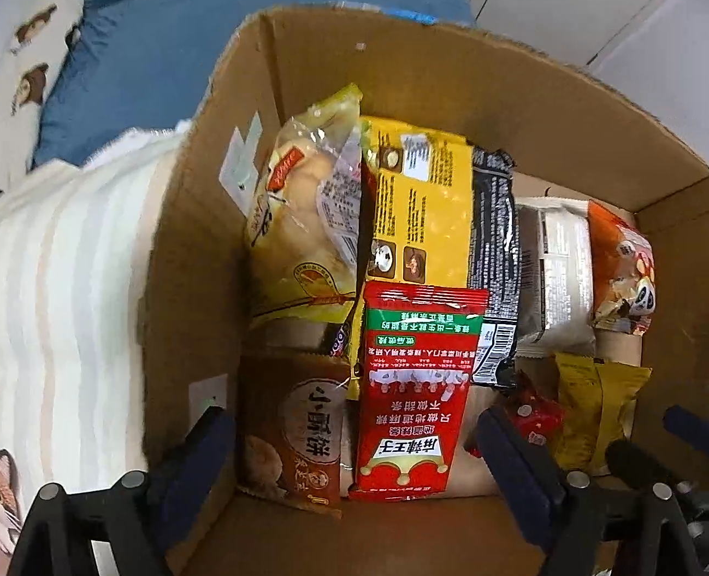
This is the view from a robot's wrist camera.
From this vantage point, how far off is the brown biscuit pack at 291,436, in cm?

15.9 cm

From this vantage point, how far off is point 441,102, in cm?

16.5 cm

From this vantage point, how far off is the cardboard box at 461,81, in cm?

14.7 cm

From this vantage point, how far off is the red pack at 414,398, in cm?

15.9 cm

From this vantage point, how far off is point 366,547, in cm?

12.6 cm

From this vantage point, how far off is point 243,530, in cm?

12.7 cm

How far off is the cardboard box at 461,81 from the red pack at 414,398, in cm?

16.7 cm

